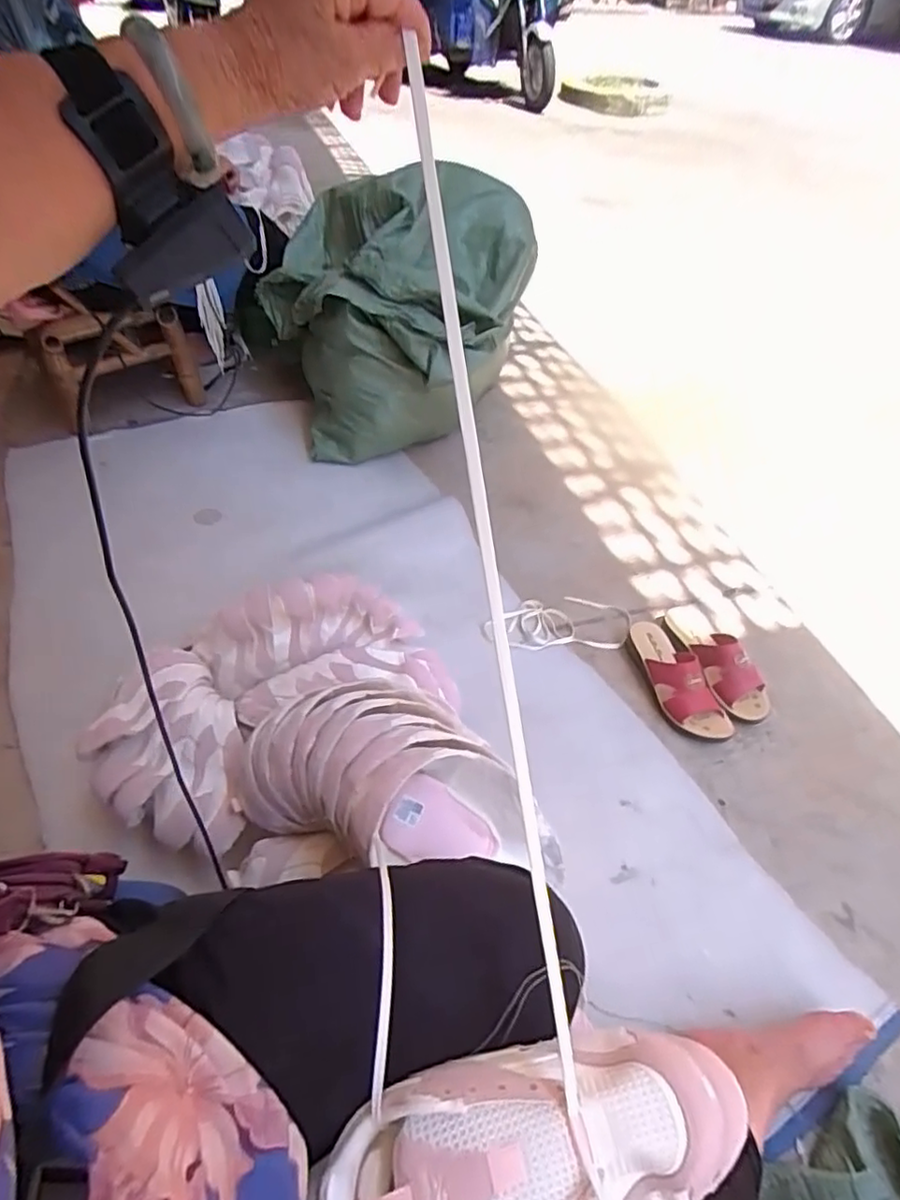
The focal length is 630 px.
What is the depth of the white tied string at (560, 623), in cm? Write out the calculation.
Edges: (505, 623), (630, 623)
Actual size: about 21.8 cm
Size in pixels = 630 - 505 = 125 px
Depth = focal length * actual size / size in pixels = 630 * 21.8 / 125 = 109.9 cm
